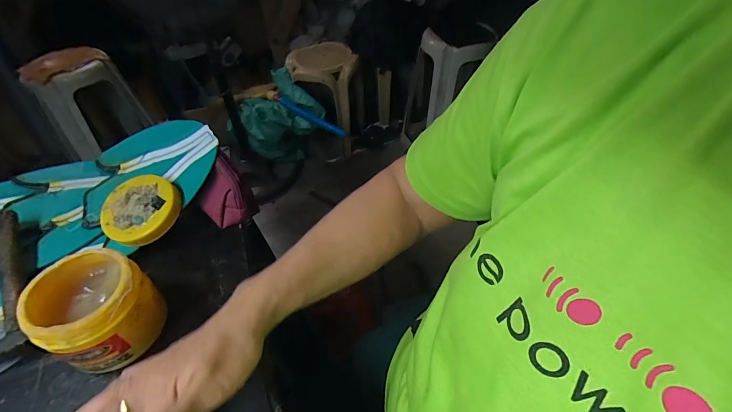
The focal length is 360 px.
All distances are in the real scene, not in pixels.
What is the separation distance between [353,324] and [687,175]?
0.511 meters

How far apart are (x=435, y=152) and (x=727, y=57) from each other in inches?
7.19

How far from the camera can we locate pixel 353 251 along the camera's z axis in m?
0.347

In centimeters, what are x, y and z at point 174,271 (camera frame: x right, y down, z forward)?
(-23.4, 7.9, 43.4)

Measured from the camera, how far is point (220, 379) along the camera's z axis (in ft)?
0.835

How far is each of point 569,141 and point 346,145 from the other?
1.662 m

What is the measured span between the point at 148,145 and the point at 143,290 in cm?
26.0

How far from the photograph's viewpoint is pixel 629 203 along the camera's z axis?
0.160 meters

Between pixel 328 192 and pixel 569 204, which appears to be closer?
pixel 569 204

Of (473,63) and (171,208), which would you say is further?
(473,63)

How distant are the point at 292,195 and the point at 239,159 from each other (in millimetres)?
334

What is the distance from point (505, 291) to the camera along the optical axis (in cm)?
21.5

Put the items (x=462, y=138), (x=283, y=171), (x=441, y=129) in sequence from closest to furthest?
1. (x=462, y=138)
2. (x=441, y=129)
3. (x=283, y=171)

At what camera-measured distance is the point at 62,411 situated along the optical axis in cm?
33.0

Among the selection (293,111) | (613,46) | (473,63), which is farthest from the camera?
(293,111)

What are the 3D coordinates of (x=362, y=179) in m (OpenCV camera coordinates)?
(-0.015, -0.123, 1.657)

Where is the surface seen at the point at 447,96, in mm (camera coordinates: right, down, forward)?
(310, -416, 1357)

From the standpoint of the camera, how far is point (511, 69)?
21.2cm

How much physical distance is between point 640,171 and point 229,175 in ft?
1.412

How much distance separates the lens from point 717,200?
5.39 inches

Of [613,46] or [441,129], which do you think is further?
[441,129]

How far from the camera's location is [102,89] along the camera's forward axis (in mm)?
1453

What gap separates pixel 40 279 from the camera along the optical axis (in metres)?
0.332
